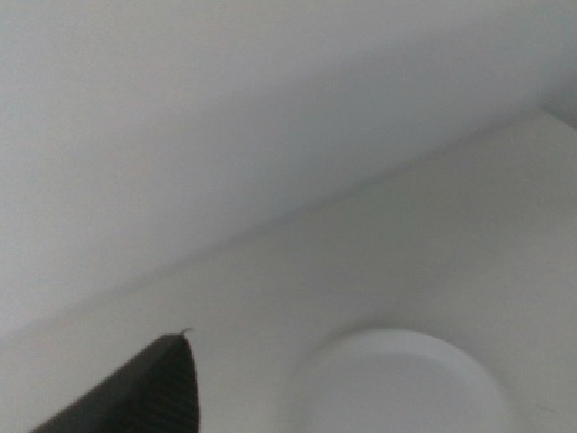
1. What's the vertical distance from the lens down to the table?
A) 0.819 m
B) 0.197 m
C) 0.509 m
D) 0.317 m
C)
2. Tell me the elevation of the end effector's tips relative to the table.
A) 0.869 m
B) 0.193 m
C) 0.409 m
C)
